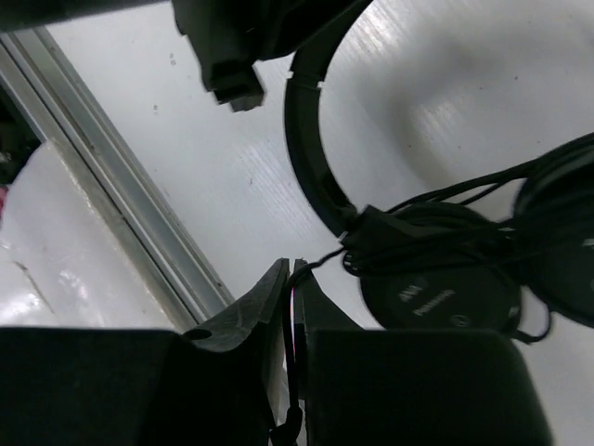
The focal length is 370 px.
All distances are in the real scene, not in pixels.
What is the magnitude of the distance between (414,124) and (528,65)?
66mm

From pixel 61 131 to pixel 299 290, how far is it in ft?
1.130

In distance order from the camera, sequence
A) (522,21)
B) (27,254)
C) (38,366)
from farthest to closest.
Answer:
(27,254) → (522,21) → (38,366)

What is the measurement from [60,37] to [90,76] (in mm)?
46

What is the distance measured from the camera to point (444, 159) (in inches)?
8.68

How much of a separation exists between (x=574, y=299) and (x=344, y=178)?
146 mm

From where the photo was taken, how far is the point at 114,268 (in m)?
0.335

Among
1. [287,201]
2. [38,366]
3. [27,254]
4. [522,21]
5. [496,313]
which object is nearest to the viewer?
[38,366]

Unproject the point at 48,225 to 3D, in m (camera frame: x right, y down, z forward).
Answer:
(-0.255, 0.005, 0.359)

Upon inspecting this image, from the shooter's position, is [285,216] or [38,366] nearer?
[38,366]

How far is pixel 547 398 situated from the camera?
223 millimetres

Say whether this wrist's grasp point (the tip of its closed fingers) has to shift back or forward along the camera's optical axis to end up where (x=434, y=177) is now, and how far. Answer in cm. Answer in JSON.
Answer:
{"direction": "forward", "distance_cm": 7.5}

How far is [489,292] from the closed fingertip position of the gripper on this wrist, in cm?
8.0

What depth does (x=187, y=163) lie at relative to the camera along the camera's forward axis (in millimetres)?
292

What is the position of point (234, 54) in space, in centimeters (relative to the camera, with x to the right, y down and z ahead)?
(-1.9, -4.4, 9.7)

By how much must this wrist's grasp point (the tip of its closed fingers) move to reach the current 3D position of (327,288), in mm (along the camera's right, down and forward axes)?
(22, 30, 117)

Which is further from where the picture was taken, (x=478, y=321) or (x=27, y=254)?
(x=27, y=254)

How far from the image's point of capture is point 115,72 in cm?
30.2

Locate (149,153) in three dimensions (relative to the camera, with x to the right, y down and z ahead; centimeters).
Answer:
(-13.0, -5.6, 30.4)

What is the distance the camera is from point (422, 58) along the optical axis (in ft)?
0.704

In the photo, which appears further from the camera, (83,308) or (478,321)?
(83,308)

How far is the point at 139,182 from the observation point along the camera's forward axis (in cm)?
31.4

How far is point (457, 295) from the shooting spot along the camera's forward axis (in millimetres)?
148

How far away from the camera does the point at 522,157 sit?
20.5 centimetres

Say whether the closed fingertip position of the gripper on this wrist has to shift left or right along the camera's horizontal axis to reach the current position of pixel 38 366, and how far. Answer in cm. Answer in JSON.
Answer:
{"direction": "left", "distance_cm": 1.8}

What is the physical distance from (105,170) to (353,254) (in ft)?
0.879

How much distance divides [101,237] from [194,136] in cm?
14.0
